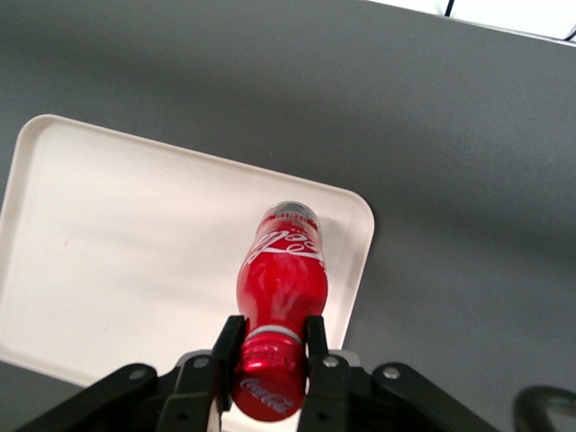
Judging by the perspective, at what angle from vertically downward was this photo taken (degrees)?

5 degrees

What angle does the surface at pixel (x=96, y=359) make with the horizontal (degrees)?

0 degrees

